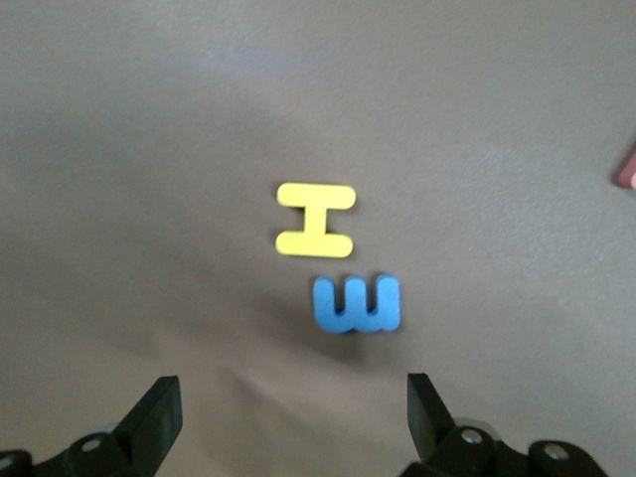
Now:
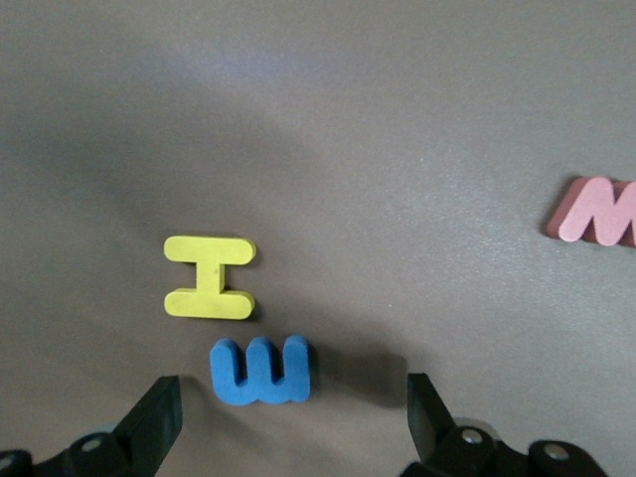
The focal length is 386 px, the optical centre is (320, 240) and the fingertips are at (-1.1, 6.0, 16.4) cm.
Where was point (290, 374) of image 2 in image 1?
[383, 306]
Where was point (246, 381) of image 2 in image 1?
[344, 312]
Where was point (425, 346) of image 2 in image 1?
[500, 286]
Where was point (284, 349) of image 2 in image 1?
[378, 285]
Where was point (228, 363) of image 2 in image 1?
[329, 296]
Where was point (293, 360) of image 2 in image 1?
[386, 295]
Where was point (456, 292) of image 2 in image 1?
[530, 236]
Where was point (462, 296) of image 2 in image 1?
[536, 240]
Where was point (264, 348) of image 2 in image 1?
[361, 284]
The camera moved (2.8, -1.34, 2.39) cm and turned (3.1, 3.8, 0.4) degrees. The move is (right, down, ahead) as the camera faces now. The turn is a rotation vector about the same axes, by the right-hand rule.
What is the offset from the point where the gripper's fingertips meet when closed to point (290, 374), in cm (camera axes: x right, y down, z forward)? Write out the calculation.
In image 1: (383, 306)
Lens distortion: small
Without the rotation = (383, 306) rotated by (-3.1, -3.8, -0.4) degrees = (358, 327)
Disparity in x = 358 - 290 = 68 px
Pixels from centre = 358 - 320 = 38 px
Depth = (focal length * move right - pixels from centre * move ahead) / disparity = (386 * 2.8 - 38 * 2.39) / 68 = (1080.8 - 90.82) / 68 = 989.98 / 68 = 14.6 cm
Right of the camera = (x - centre x) * depth / focal length = (290 - 320) * 14.6 / 386 = -1.1 cm
Down from the camera = (y - centre y) * depth / focal length = (374 - 240) * 14.6 / 386 = 5.1 cm
Offset = (right, down, depth) - fingertips = (-1.1, 5.1, 14.6) - (-1.1, 6.0, 16.4) = (0.0, -0.9, -1.8) cm
Is that point where the fingertips would close? maybe
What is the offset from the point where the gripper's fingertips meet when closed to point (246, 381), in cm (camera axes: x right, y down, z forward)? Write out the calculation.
In image 1: (344, 312)
Lens distortion: small
Without the rotation = (344, 312) rotated by (-3.1, -3.8, -0.4) degrees = (319, 334)
Disparity in x = 319 - 246 = 73 px
Pixels from centre = 319 - 320 = -1 px
Depth = (focal length * move right - pixels from centre * move ahead) / disparity = (386 * 2.8 - (-1) * 2.39) / 73 = (1080.8 - (-2.39)) / 73 = 1083.19 / 73 = 14.8 cm
Right of the camera = (x - centre x) * depth / focal length = (246 - 320) * 14.8 / 386 = -2.8 cm
Down from the camera = (y - centre y) * depth / focal length = (381 - 240) * 14.8 / 386 = 5.4 cm
Offset = (right, down, depth) - fingertips = (-2.8, 5.4, 14.8) - (-1.1, 6.0, 16.4) = (-1.7, -0.6, -1.6) cm
Is that point where the fingertips would close? yes
